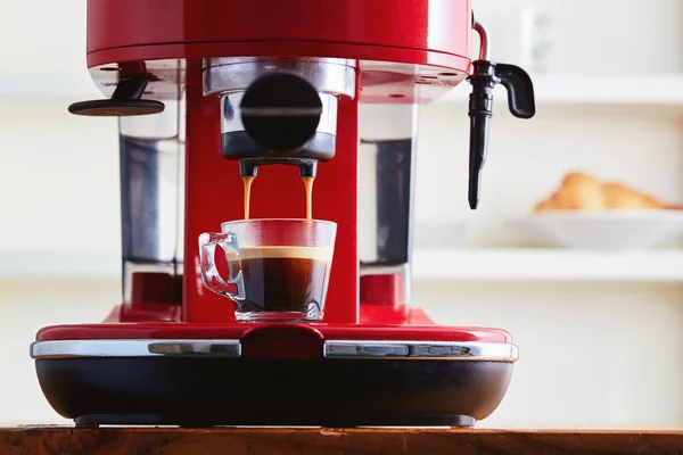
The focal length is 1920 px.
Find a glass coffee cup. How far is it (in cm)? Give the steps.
Position in the image: (271, 267)
Edge pixels: (200, 263), (329, 270)
Size in pixels = √((329 − 200)² + (270 − 263)²) = 129 px
Actual size ≈ 7.5 cm
Distance = focal length × actual size / size in pixels = 1920 × 7.5 / 129 = 111.6 cm
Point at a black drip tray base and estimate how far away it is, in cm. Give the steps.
Position in the image: (274, 390)
Edge pixels: (42, 390), (503, 394)
Size in pixels = √((503 − 42)² + (394 − 390)²) = 461 px
Actual size ≈ 25.7 cm
Distance = focal length × actual size / size in pixels = 1920 × 25.7 / 461 = 107.0 cm
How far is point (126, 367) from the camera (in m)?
1.069
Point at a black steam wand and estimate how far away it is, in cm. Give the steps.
Position in the image: (484, 104)
Edge pixels: (472, 208), (484, 26)
Size in pixels = √((484 − 472)² + (208 − 26)²) = 182 px
Actual size ≈ 11.1 cm
Distance = focal length × actual size / size in pixels = 1920 × 11.1 / 182 = 117.1 cm
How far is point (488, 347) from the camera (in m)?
1.085
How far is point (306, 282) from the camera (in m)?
1.117
